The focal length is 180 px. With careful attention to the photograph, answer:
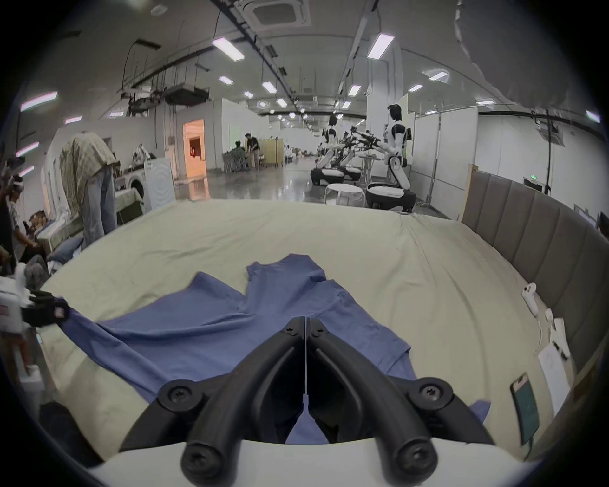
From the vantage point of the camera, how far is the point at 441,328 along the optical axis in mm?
266

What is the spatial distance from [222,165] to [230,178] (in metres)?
1.975

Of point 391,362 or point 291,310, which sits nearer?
point 391,362

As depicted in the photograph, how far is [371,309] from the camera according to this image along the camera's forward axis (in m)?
0.325

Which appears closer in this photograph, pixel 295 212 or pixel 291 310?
pixel 291 310

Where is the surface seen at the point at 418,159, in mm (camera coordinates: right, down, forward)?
(2413, -1796, 3055)

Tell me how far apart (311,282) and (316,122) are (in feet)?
26.570

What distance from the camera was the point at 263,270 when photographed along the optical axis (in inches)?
15.58

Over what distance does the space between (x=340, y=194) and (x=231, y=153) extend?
6174 mm

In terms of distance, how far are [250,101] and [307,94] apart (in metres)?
2.554

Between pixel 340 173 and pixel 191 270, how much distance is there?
12.126ft

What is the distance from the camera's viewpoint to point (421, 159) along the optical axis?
2.946 metres

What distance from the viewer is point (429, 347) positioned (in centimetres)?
23.6

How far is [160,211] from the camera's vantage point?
853mm

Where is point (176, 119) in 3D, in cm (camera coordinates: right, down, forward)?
(-536.0, -522.2, 512.5)

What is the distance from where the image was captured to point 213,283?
13.53 inches

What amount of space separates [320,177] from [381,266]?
3461 mm

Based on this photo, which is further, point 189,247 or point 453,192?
point 453,192

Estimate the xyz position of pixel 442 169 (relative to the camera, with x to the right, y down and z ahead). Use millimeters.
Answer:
(2320, -1258, 2290)

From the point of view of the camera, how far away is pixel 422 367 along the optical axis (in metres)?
0.204

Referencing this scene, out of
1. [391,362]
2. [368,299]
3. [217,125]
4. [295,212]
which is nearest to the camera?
[391,362]

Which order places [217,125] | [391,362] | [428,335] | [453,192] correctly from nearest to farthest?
[391,362]
[428,335]
[453,192]
[217,125]

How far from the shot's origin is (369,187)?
2479 millimetres
